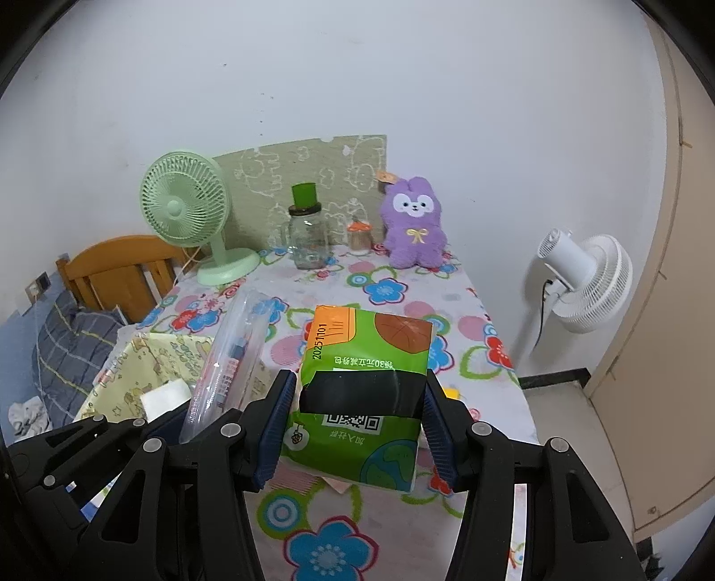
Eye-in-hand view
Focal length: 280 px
Note to self: check how much farther the flowered counter @ (393, 291) is from the camera than the spot at pixel (290, 461).
Depth difference is 42.1 cm.
Note to self: check how much farther the spot at pixel (267, 207) is from the camera than the spot at pixel (180, 395).
Depth difference is 38.3 cm.
Note to self: check how much farther the spot at pixel (497, 301) is from the camera than the spot at pixel (383, 194).
Depth difference is 16.0 cm.
Note to self: check how much farther the spot at pixel (426, 489) is from the camera than the spot at pixel (346, 337).
Depth difference is 11.3 cm.
The spot at pixel (290, 461) and the flowered counter @ (393, 291): distance?
Looks like 44.1 cm.
Can you estimate how far the spot at pixel (267, 207) is from the spot at pixel (497, 301)?
That's roughly 74.2 cm.
